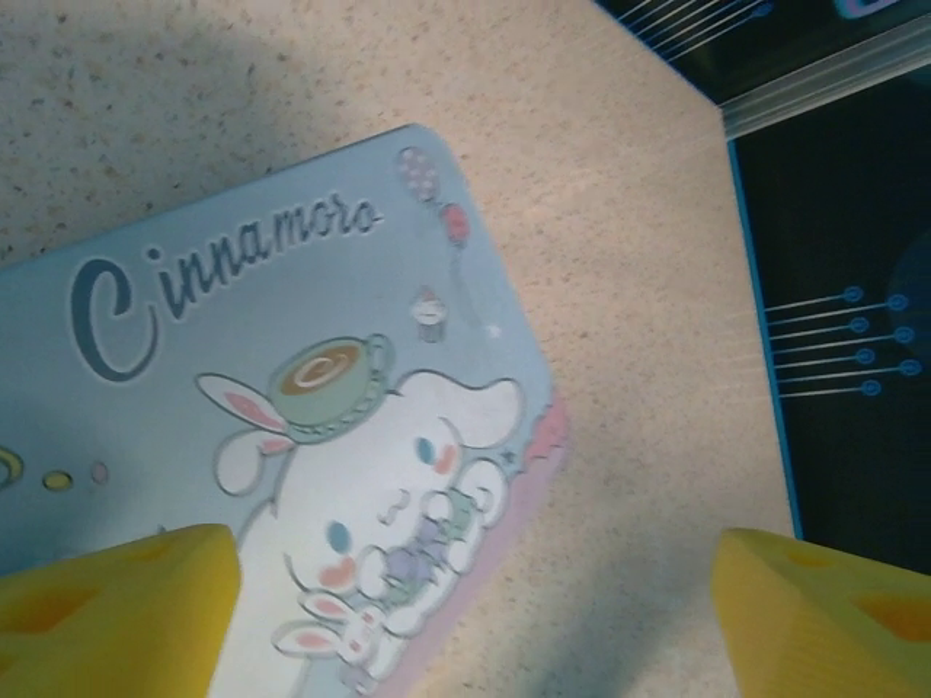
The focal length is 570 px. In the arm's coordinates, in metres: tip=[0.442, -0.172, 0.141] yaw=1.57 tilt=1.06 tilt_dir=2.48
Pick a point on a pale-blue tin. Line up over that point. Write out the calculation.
Pale-blue tin: pixel (264, 378)
Where the gripper would land: (300, 543)
Gap right in the image ≈ -0.014 m
Gap up in the image ≈ 0.036 m
Image right, in the arm's axes = (cos(yaw), sin(yaw)) = (cos(1.57), sin(1.57)) = (0.001, 1.000)
Image up, in the arm's axes = (-sin(yaw), cos(yaw)) = (-1.000, 0.001)
Move = gap right × image right + gap up × image up = -0.014 × (0.001, 1.000) + 0.036 × (-1.000, 0.001) = (-0.036, -0.014) m
New position = tip + move = (0.442, -0.172) + (-0.036, -0.014) = (0.406, -0.186) m
Distance to move = √((-0.036)² + (-0.014)²) = 0.039 m
Already lined up (within 0.02 m)? 0.039 ≥ 0.02, so no
